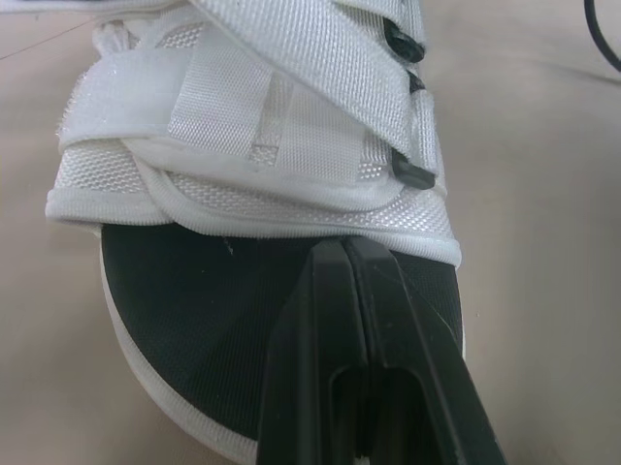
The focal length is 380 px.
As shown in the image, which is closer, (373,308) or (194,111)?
(373,308)

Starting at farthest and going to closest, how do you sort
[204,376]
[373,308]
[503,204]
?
[503,204] → [204,376] → [373,308]

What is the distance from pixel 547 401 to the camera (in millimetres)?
107

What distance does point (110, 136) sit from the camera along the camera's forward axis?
97mm

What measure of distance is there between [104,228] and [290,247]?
0.176 ft

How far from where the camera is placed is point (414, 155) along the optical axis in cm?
10.2

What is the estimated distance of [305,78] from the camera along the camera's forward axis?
0.248ft

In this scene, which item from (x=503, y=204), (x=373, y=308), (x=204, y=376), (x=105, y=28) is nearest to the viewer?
(x=373, y=308)

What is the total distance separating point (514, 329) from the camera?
0.121 m

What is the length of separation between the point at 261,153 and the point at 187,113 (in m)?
0.022

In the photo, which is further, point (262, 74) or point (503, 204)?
point (503, 204)

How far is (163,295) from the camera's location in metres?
0.097

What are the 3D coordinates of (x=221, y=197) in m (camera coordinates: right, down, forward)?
(-0.023, -0.009, 0.098)

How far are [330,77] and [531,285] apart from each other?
0.104m

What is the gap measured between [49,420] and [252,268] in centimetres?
6.8

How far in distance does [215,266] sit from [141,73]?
5.7 centimetres

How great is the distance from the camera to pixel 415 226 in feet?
0.336

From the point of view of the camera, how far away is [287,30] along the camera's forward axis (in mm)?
70

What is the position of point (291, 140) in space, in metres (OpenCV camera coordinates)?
(-0.005, -0.023, 0.094)

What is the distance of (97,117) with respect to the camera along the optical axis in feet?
0.328

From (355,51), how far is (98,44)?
8.7 cm

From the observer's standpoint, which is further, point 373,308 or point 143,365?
point 143,365

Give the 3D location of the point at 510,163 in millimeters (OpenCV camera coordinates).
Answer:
(93, -33, 177)
